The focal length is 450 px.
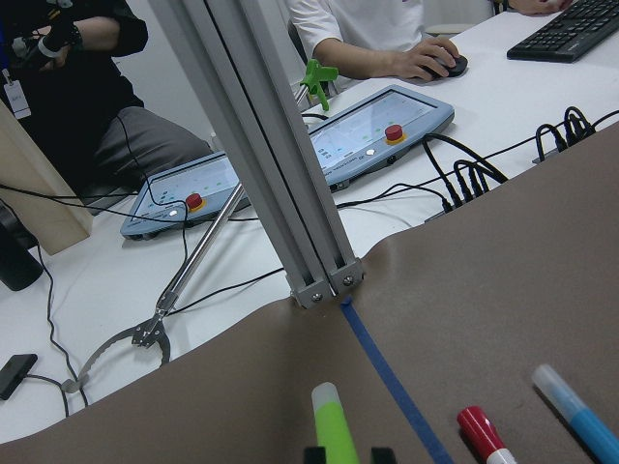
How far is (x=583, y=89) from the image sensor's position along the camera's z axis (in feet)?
2.43

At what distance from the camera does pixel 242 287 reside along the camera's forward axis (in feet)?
2.13

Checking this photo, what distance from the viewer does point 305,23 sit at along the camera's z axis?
1.30m

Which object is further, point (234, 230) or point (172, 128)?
point (172, 128)

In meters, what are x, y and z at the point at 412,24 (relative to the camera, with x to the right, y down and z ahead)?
(0.316, -0.635, 1.373)

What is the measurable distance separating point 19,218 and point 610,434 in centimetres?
99.1

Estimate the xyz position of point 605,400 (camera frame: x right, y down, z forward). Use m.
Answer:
(0.181, 0.104, 0.271)

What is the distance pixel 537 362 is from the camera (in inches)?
11.98

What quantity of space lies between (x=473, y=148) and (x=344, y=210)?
231mm

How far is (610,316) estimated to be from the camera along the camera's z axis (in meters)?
0.31

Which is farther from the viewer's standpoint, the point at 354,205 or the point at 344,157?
the point at 344,157

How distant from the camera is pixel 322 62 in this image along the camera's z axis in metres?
1.25

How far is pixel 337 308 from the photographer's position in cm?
40.1

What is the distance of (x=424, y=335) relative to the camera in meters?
0.35

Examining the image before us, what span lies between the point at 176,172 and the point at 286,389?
0.73 meters

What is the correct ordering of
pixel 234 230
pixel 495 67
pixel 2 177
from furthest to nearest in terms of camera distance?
1. pixel 495 67
2. pixel 2 177
3. pixel 234 230

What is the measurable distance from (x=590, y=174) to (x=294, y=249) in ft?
0.97

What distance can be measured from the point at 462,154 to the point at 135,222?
1.995 feet

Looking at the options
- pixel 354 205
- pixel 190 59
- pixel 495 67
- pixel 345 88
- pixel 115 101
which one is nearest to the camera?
pixel 190 59

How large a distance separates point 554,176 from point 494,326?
194 millimetres

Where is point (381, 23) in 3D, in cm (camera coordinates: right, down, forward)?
(22.0, -63.7, 137.2)

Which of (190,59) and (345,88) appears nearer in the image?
(190,59)

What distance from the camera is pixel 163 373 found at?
0.41 m
